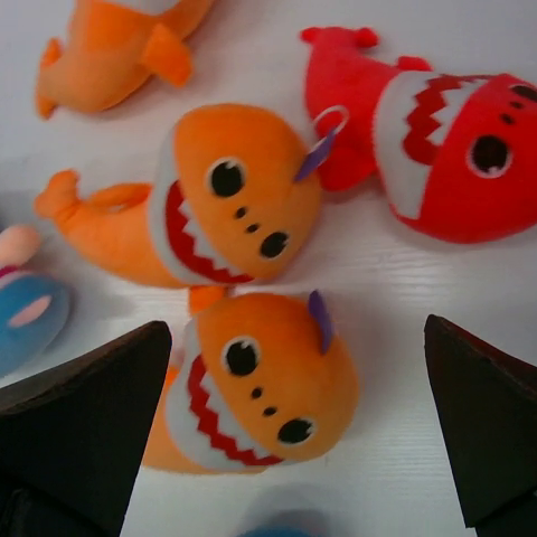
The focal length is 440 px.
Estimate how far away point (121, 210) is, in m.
0.32
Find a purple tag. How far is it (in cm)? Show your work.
Position in the image: (317, 307)
Opposite edges: (312, 291), (329, 347)
Apparent size = sqrt((329 - 312)^2 + (347 - 291)^2) = 59 px
Physical size: about 3.7 cm
Depth = focal length * physical size / apparent size = 440 * 3.7 / 59 = 27.6 cm
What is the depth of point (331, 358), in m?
0.26
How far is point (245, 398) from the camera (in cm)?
25.5
